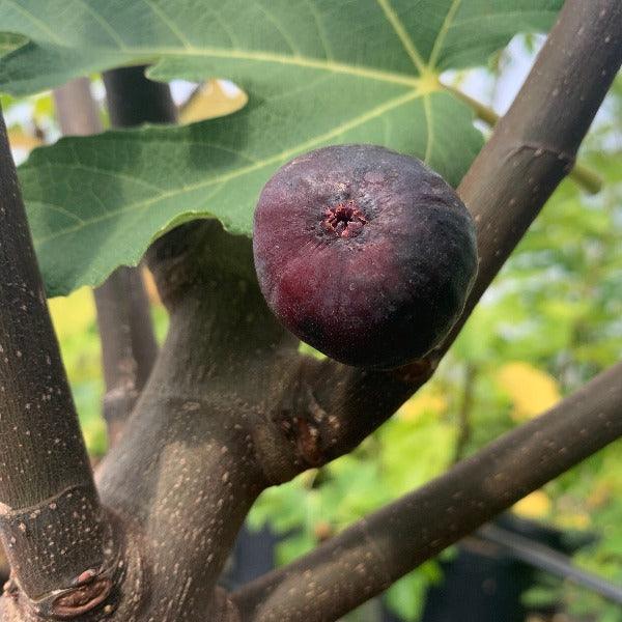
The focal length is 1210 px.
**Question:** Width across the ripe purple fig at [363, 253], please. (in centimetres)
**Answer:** 4.7 centimetres, roughly.

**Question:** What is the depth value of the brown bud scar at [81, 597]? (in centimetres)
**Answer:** It's roughly 26.9 centimetres from the lens.

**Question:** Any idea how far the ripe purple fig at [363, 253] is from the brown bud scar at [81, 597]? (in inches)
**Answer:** Approximately 4.0 inches.

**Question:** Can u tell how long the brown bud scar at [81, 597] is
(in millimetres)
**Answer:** It's about 15 millimetres long.

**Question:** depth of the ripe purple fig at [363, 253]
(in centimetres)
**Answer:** It's about 24.3 centimetres away.

